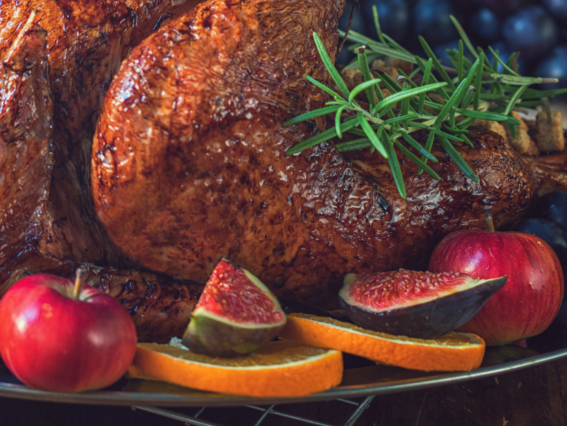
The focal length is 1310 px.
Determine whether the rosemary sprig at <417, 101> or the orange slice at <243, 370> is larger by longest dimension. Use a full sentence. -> For the rosemary sprig at <417, 101> versus the orange slice at <243, 370>, the larger object is the rosemary sprig.
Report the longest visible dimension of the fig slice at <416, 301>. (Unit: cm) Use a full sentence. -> Taking its longest dimension, the fig slice at <416, 301> measures about 5.2 centimeters.
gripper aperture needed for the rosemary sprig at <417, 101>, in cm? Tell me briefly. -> In reality, the rosemary sprig at <417, 101> is 5.9 centimeters wide.
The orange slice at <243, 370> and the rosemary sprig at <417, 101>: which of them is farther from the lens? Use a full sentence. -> In this photo, of the orange slice at <243, 370> and the rosemary sprig at <417, 101>, the more distant one is the rosemary sprig.
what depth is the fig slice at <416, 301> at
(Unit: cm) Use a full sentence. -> Seen from the camera, the fig slice at <416, 301> lies at a depth of 41.3 centimeters.
